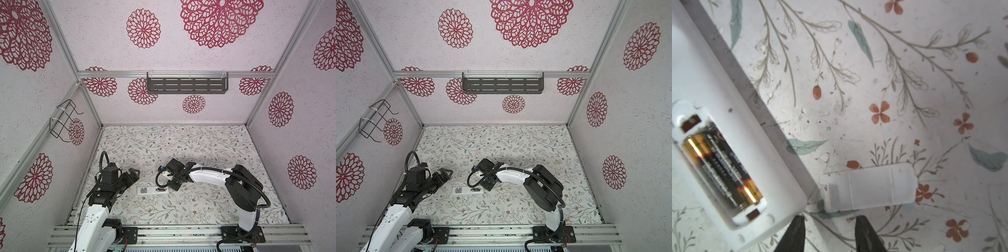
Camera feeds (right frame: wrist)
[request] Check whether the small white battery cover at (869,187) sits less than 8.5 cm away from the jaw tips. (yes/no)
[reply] Yes.
